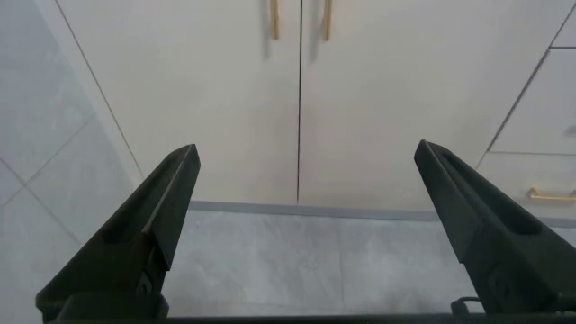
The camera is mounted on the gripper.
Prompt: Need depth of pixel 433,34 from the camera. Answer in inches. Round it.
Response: Approx. 17 inches.

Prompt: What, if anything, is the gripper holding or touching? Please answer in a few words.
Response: Nothing at all

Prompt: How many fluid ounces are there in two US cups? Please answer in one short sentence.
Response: There are 16 US fluid ounces in two US cups.

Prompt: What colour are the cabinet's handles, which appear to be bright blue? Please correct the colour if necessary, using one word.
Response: Gold

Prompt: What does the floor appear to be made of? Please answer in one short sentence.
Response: The floor appears to be made of stone or ceramic tiles.

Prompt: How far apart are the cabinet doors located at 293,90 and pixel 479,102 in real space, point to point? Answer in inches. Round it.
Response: Approx. 13 inches.

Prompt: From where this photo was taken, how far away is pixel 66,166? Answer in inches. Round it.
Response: Approx. 21 inches.

